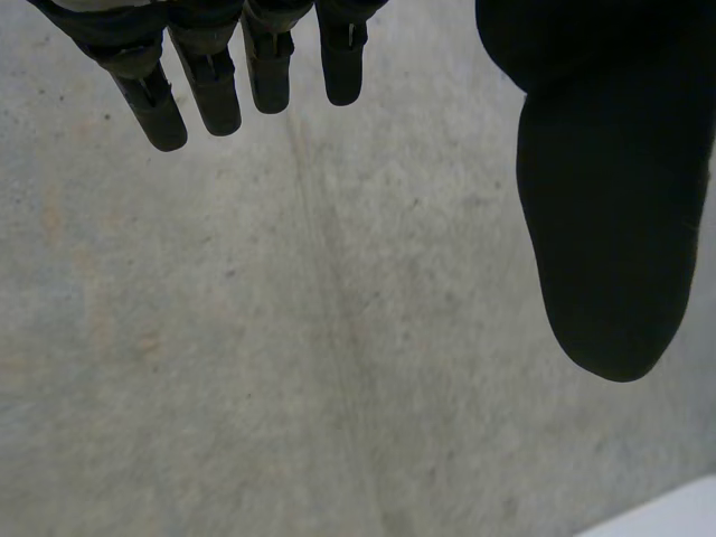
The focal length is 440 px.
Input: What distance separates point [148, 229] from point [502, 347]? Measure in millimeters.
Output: ~574 millimeters
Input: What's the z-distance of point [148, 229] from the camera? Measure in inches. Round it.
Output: ~24 inches
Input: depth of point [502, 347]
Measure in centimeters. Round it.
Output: ~73 centimeters
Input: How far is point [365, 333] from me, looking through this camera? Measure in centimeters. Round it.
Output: ~66 centimeters
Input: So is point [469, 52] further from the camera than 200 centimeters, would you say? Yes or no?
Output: no
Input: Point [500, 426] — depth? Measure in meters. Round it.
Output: ~0.69 meters
